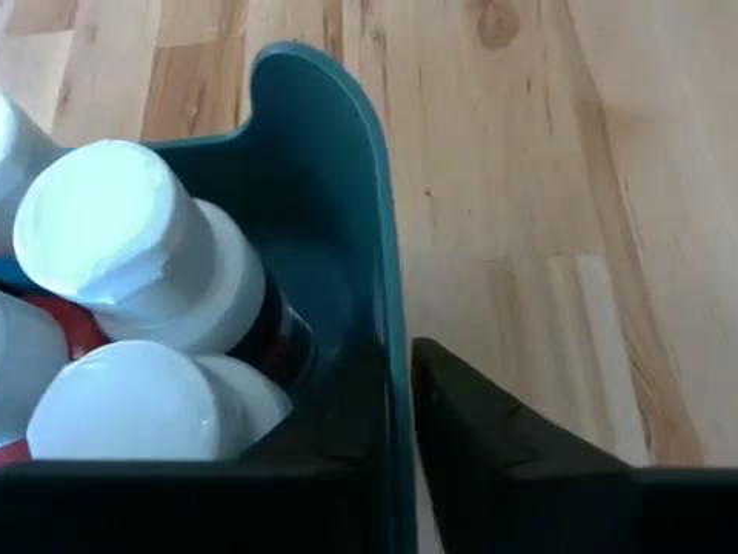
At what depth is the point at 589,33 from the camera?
0.205m

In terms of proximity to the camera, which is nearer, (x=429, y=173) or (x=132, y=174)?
(x=132, y=174)

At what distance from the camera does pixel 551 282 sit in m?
0.171

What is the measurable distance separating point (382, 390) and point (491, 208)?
0.391ft

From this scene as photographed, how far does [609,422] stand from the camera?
0.154 metres

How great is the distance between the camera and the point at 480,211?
0.598ft

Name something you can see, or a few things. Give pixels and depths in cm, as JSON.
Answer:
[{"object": "teal bin", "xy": [334, 106], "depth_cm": 11.2}]

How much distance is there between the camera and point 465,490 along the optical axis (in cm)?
6.8

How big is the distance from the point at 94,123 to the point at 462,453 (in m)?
0.217

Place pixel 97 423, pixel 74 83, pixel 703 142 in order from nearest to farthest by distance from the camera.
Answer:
1. pixel 97 423
2. pixel 703 142
3. pixel 74 83

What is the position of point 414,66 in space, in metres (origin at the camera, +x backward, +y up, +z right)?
(-0.208, 0.087, 0.019)

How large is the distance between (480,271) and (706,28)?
0.137 meters

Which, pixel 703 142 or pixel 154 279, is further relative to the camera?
pixel 703 142

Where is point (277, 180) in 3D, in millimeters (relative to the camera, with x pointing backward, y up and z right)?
(-149, 29, -28)

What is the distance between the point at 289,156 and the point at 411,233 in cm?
5.9

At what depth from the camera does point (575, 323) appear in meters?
0.165

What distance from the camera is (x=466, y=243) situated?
0.178m

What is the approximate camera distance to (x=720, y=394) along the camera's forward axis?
15.4 centimetres
